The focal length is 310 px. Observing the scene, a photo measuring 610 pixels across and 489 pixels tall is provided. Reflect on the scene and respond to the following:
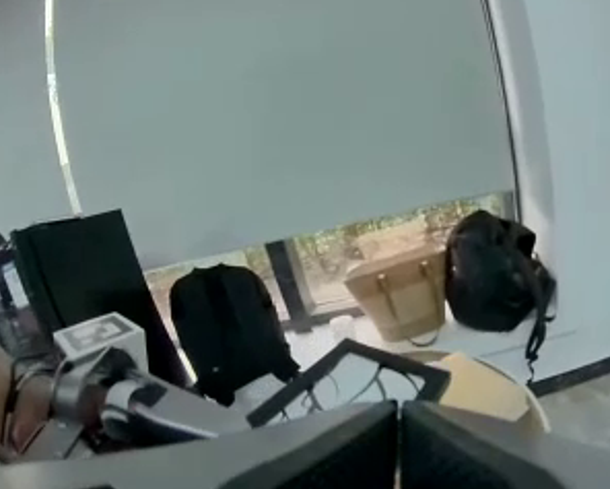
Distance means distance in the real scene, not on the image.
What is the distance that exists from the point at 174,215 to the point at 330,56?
0.787m

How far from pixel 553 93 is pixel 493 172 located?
337mm

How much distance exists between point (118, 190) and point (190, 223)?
35.0 cm

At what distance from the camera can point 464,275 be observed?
2.521 ft

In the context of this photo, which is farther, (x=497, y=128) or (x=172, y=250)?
(x=172, y=250)

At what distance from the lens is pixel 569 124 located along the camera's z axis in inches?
24.39

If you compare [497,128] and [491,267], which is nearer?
[491,267]

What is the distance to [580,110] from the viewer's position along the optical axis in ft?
1.968

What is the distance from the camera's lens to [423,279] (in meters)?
0.900

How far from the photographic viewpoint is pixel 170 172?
115.3cm

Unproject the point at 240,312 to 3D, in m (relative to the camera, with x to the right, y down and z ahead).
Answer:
(-0.199, 0.203, 0.961)

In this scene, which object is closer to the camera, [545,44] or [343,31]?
[545,44]

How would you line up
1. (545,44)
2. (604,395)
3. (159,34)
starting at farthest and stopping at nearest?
1. (159,34)
2. (604,395)
3. (545,44)

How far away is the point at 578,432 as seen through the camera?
665mm

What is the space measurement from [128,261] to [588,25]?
61.49 inches

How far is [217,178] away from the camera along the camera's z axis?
3.668 feet

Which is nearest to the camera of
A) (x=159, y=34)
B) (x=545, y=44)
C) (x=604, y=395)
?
(x=545, y=44)

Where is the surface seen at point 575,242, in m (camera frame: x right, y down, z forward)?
(0.794, -0.007, 0.694)

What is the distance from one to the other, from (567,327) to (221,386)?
117.8 centimetres

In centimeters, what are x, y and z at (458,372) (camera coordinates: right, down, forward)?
(32.0, 28.5, 59.0)

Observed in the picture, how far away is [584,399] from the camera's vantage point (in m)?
0.755

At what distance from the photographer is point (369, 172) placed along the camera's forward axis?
3.265 ft

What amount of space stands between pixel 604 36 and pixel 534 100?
12.35 inches
